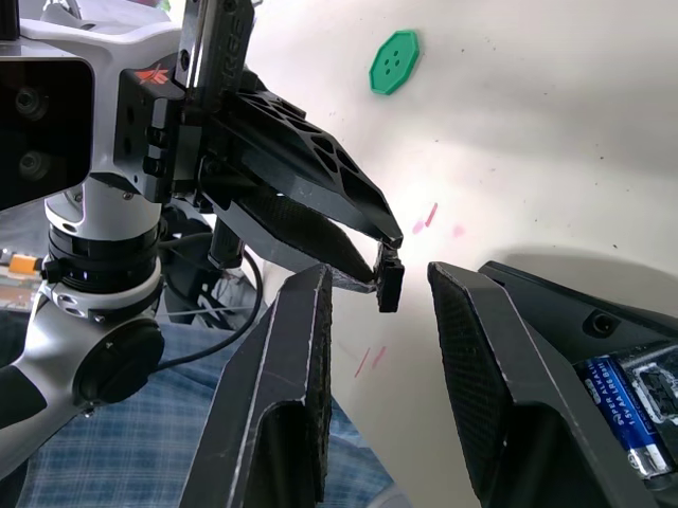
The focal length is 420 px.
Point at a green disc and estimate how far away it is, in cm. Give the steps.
Position in the image: (394, 62)
Edge pixels: (378, 93), (410, 30)
Apparent size = sqrt((410 - 378)^2 + (93 - 30)^2) = 71 px
Real size: about 4.7 cm
Depth = focal length * real size / apparent size = 420 * 4.7 / 71 = 27.8 cm
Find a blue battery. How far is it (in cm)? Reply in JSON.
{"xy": [625, 406], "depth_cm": 12.8}
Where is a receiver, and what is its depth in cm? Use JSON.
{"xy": [389, 284], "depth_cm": 10.7}
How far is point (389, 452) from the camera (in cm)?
22.5
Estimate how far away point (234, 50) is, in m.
0.122
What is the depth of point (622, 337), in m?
0.130
